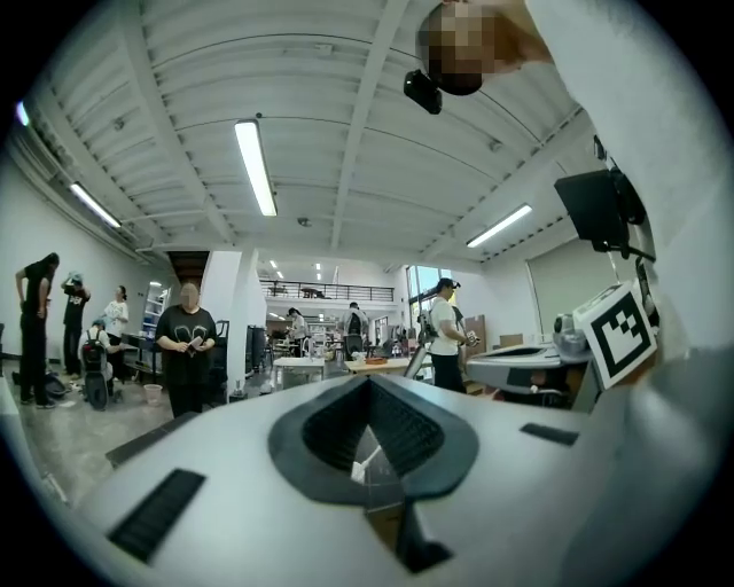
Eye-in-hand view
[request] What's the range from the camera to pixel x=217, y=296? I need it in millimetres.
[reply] Approx. 2410 mm
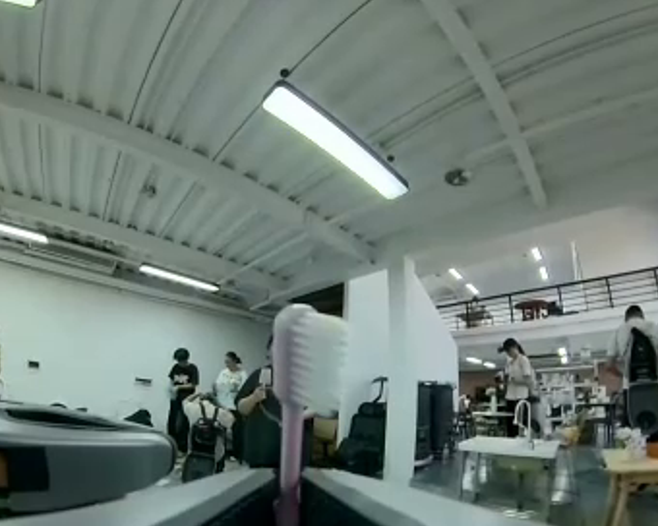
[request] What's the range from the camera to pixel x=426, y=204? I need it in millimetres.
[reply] Approx. 2433 mm
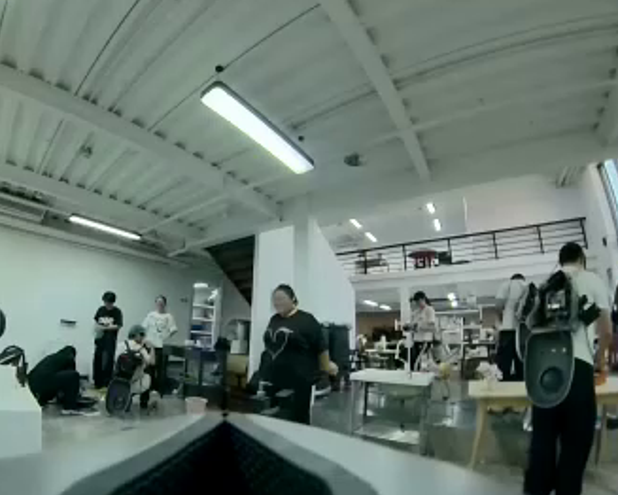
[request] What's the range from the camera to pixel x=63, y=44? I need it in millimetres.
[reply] Approx. 1178 mm
